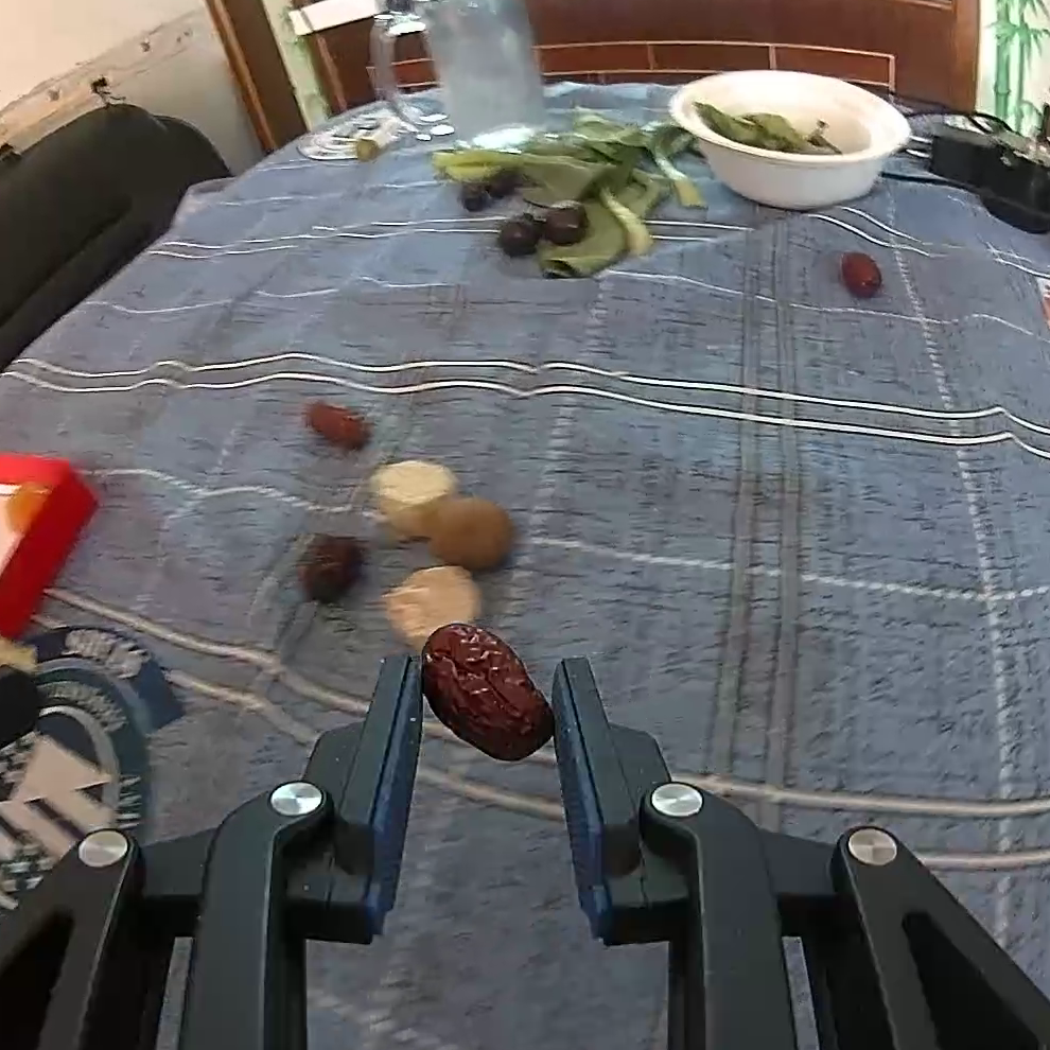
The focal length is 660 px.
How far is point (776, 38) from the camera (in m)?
0.73
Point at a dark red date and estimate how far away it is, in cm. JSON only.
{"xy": [478, 686], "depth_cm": 11.0}
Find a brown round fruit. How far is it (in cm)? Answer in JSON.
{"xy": [472, 528], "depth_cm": 20.5}
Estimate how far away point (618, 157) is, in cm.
37.9
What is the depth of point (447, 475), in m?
0.23
